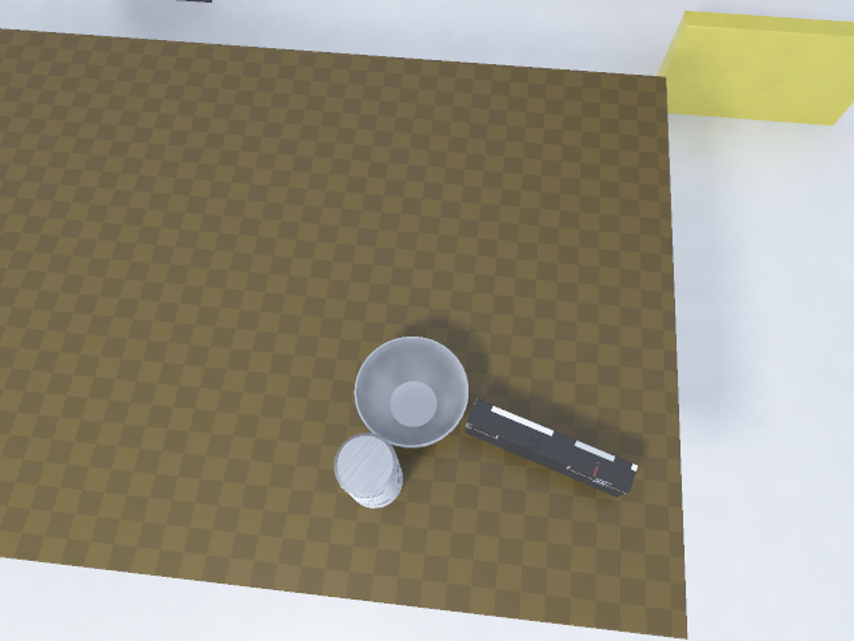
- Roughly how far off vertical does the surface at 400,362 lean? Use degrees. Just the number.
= 35
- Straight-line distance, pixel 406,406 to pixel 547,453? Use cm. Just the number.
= 19
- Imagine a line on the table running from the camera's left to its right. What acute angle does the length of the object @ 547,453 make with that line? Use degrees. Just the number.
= 24
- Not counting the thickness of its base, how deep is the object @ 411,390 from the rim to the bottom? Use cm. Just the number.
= 6
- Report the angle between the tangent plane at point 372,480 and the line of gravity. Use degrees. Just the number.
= 90
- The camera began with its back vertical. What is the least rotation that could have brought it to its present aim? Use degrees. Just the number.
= 68
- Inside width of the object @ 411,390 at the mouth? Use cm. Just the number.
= 13
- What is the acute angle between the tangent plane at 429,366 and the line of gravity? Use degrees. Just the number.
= 37
